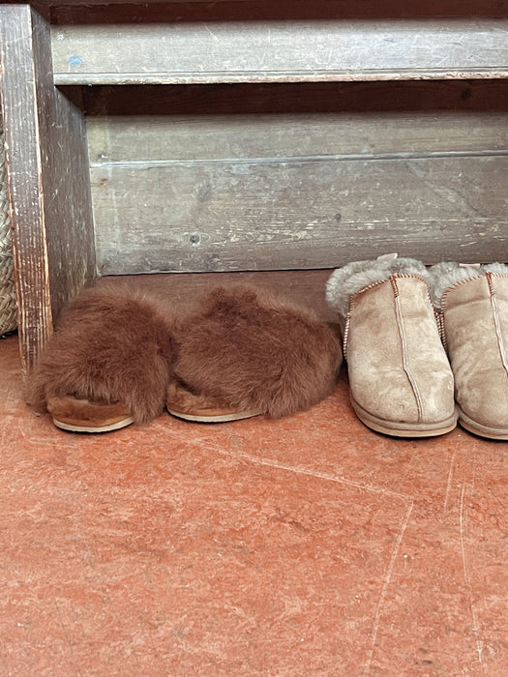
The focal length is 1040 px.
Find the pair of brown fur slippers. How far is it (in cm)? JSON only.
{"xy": [183, 360], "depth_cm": 99.1}
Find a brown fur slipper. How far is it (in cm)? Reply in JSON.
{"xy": [252, 358], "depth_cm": 98.3}
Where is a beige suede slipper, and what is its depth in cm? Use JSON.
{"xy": [394, 347], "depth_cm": 97.9}
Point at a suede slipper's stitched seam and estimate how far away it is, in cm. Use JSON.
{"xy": [405, 347], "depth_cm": 97.4}
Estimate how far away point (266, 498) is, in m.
0.868
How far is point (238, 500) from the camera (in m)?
0.866
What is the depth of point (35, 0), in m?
0.976
